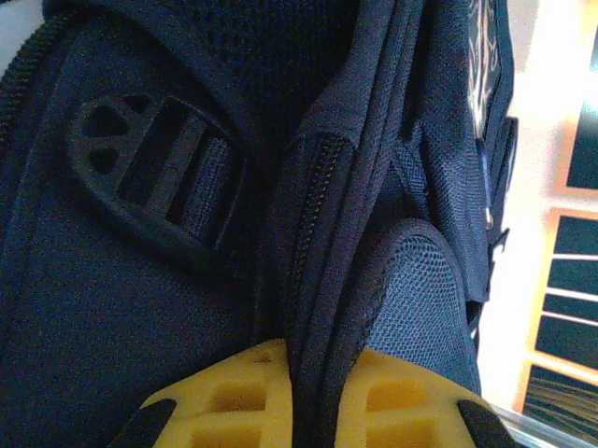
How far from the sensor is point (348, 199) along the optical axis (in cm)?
7.4

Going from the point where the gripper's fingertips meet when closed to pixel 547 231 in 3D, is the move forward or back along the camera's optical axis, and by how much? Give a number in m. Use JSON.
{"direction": "forward", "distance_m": 0.384}

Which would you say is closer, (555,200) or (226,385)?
(226,385)

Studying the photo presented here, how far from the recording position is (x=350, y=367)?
7.3 cm

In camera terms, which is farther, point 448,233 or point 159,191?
point 448,233

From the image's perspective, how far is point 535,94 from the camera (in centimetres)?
38.3

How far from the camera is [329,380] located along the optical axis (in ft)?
0.227

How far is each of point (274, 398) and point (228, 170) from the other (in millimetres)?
53

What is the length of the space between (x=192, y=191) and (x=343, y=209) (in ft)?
0.119

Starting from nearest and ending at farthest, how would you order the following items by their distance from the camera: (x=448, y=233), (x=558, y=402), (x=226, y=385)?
1. (x=226, y=385)
2. (x=448, y=233)
3. (x=558, y=402)

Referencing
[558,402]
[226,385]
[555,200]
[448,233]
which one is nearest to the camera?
[226,385]

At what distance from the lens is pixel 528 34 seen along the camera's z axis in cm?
35.3

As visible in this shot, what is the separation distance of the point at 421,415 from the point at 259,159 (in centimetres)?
6.4

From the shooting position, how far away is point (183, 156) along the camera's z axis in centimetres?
8.6

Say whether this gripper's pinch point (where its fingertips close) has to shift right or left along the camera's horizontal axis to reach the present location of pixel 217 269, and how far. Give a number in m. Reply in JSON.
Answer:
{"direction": "left", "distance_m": 0.021}

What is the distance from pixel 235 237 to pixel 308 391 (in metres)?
0.040

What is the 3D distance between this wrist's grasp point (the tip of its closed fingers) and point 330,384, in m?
0.026

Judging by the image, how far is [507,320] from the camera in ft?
2.049

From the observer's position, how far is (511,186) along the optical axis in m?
0.462

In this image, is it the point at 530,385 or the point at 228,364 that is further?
the point at 530,385

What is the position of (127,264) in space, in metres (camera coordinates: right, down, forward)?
(-0.038, 0.009, 0.082)

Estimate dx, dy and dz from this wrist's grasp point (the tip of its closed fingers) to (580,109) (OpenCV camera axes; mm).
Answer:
(285, -152, 276)

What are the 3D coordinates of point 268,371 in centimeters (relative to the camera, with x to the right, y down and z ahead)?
(-0.6, 2.9, 7.4)

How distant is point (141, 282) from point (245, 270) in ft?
0.079

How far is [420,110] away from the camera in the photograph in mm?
100

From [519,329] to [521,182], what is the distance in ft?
0.997

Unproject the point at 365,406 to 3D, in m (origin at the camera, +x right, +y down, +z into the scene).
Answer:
(0.012, 0.031, 0.063)
